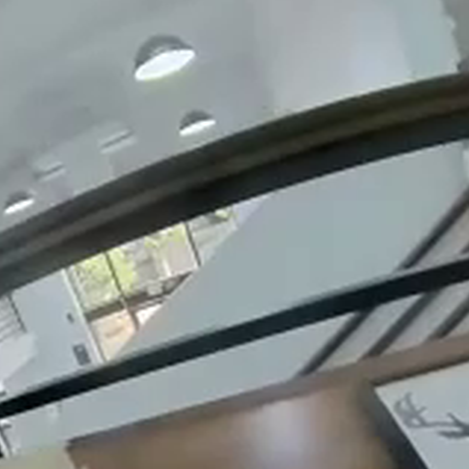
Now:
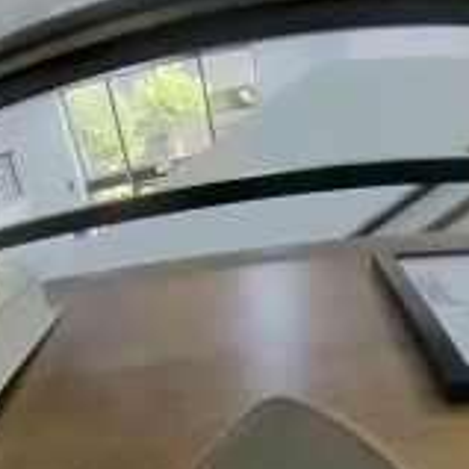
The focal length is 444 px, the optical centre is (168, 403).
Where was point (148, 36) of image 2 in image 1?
[130, 217]
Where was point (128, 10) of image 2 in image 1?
[109, 196]
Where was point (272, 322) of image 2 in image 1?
[272, 468]
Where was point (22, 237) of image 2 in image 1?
[40, 400]
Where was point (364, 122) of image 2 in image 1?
[332, 226]
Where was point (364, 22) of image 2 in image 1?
[311, 174]
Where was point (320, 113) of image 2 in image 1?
[291, 226]
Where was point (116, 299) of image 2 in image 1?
[134, 456]
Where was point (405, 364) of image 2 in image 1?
out of view
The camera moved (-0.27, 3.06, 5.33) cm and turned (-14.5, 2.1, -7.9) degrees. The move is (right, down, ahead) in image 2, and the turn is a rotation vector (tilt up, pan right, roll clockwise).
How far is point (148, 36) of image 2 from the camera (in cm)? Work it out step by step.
Match in image 1: (130, 217)
Lens distortion: too large to triangulate
Estimated depth ≈ 39.0 cm
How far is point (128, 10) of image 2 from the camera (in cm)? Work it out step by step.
Match in image 1: (109, 196)
Lens distortion: too large to triangulate
Estimated depth ≈ 37.5 cm
